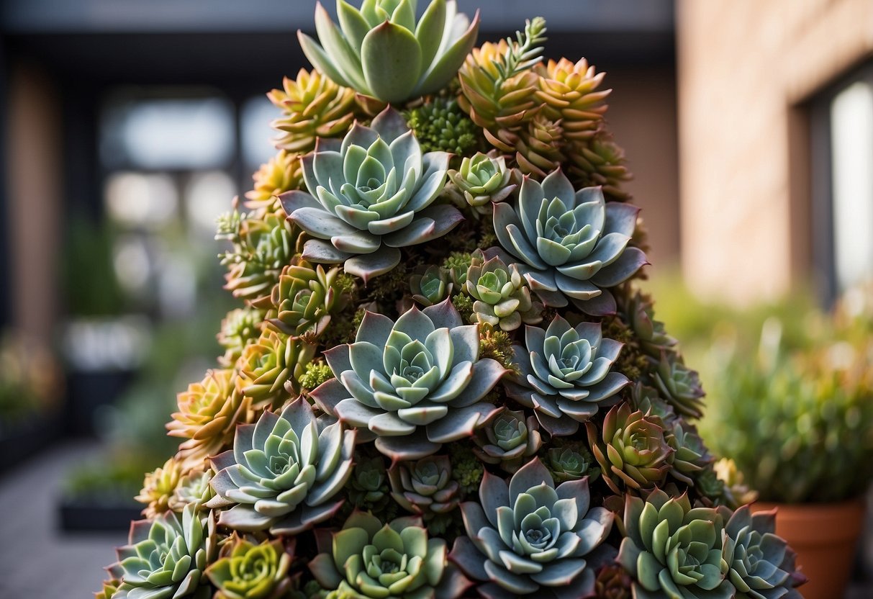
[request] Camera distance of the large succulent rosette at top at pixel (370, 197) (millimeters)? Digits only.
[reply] 767
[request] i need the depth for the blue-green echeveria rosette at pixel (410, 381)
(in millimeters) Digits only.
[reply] 750
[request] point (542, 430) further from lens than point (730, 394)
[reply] Nope.
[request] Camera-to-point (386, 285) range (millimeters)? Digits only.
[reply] 781
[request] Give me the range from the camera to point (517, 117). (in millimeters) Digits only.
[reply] 784
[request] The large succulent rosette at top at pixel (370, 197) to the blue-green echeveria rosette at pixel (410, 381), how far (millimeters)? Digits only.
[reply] 123
